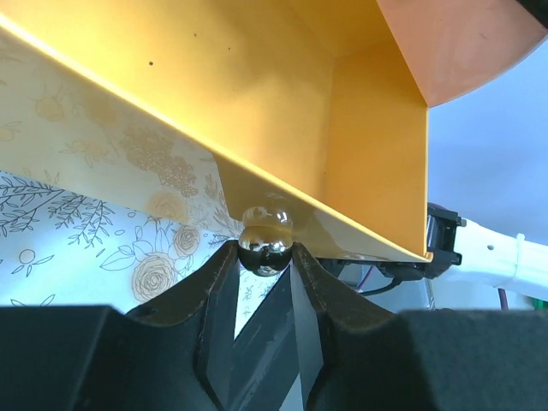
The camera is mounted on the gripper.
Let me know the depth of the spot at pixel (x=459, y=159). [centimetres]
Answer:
Close to 61.6 cm.
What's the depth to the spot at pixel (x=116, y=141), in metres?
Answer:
About 0.088 m from the camera.
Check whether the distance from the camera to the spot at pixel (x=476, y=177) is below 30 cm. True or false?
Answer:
False.
